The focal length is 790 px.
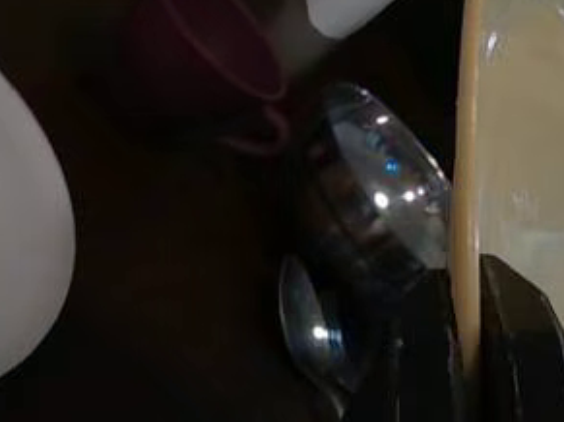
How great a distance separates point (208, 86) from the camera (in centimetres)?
38.2

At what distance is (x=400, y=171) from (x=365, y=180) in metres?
0.069

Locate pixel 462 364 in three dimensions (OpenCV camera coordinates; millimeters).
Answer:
(20, 17, 86)

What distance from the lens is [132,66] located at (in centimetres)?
39.1

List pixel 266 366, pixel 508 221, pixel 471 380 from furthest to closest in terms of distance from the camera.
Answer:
pixel 266 366 → pixel 508 221 → pixel 471 380

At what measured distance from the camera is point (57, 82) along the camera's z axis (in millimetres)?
382

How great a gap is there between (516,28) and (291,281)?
265mm

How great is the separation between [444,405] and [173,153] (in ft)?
1.170

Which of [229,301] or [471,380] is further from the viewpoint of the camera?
[229,301]

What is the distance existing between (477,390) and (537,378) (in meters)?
0.010

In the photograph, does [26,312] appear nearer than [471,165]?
No

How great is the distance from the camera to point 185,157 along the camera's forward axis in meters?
0.428

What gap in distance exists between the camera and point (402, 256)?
418 millimetres

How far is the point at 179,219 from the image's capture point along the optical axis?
1.278ft

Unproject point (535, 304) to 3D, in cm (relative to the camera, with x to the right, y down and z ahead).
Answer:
(2.9, 1.1, 8.7)

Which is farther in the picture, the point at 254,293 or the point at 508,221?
the point at 254,293

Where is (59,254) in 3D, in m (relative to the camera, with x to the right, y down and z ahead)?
(-0.071, 0.014, 0.263)

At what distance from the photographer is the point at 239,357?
0.364 meters

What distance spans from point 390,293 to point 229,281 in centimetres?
9.0

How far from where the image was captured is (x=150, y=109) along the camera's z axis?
0.399 meters

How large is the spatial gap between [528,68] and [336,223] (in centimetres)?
25.9

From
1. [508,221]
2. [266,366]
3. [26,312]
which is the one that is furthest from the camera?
[266,366]

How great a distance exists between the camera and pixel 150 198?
38.2 cm
